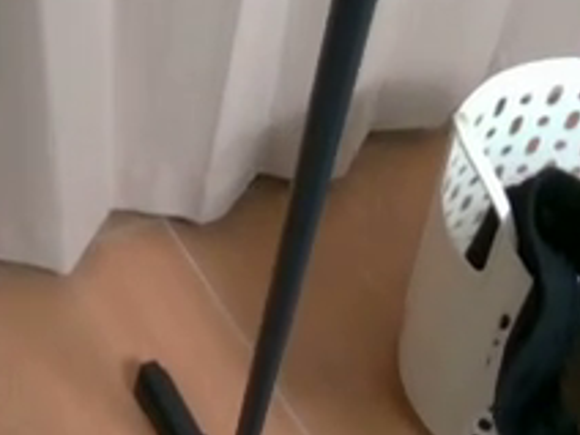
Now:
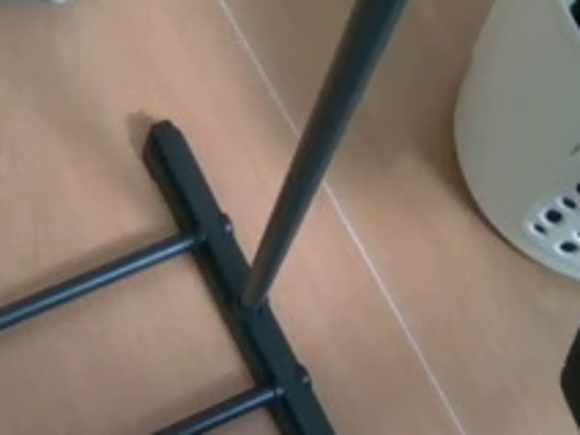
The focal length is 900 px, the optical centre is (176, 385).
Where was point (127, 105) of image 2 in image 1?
[120, 353]
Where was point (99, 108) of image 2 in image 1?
[97, 357]
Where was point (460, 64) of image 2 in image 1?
[400, 316]
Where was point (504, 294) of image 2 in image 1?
out of view
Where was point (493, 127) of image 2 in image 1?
[426, 356]
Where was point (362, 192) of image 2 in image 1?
[329, 426]
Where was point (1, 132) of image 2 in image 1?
[13, 375]
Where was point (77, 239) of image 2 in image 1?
out of view
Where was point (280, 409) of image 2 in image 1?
out of view
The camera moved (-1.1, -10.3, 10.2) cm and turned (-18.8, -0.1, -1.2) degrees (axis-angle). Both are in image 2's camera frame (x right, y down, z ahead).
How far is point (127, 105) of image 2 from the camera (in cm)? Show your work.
Same point in image 1: (120, 353)
Lens distortion: small
With the camera's turn undone = (120, 353) rotated by (18.8, 0.1, 1.2) degrees = (122, 41)
Disparity in y = 41 - 105 = -64 px
Pixels from centre = 41 - 385 = -344 px
Depth = (focal length * move down - pixels from centre * move ahead) / disparity = (900 * (-10.3) - (-344) * 10.2) / (-64) = (-9270 - (-3508.8)) / (-64) = -5761.2 / (-64) = 90.0 cm
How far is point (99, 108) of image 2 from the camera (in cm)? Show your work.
Same point in image 1: (97, 357)
Lens distortion: small
With the camera's turn undone = (97, 357) rotated by (18.8, 0.1, 1.2) degrees = (97, 45)
Disparity in y = 45 - 108 = -63 px
Pixels from centre = 45 - 385 = -340 px
Depth = (focal length * move down - pixels from centre * move ahead) / disparity = (900 * (-10.3) - (-340) * 10.2) / (-63) = (-9270 - (-3468)) / (-63) = -5802 / (-63) = 92.1 cm
